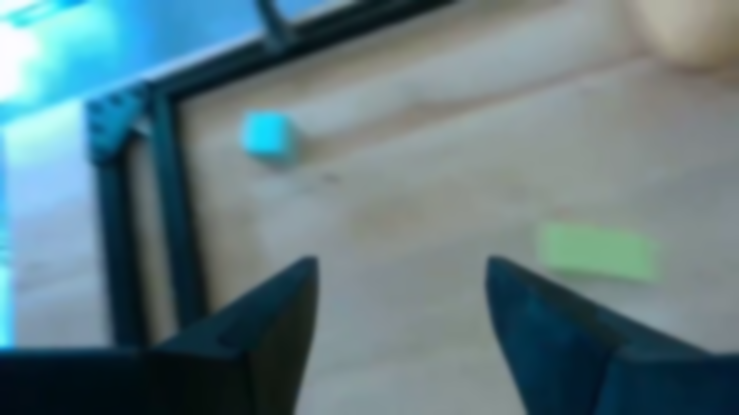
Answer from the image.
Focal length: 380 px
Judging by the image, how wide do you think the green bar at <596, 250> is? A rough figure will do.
3 centimetres
